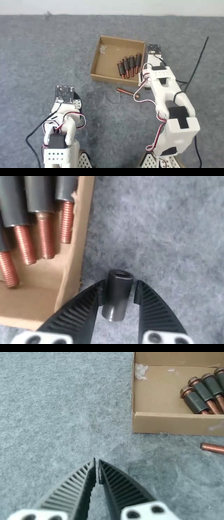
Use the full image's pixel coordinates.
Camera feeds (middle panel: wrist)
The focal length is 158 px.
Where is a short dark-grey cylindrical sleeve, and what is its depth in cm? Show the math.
Position in the image: (117, 298)
Opposite edges: (111, 321), (122, 270)
Apparent size = √((122 − 111)² + (321 − 270)²) = 52 px
True size ≈ 3.9 cm
Distance = focal length × true size ÷ apparent size = 158 × 3.9 ÷ 52 = 11.8 cm
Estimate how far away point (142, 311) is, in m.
0.095
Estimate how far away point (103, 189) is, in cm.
12.1
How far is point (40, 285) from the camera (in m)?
0.138
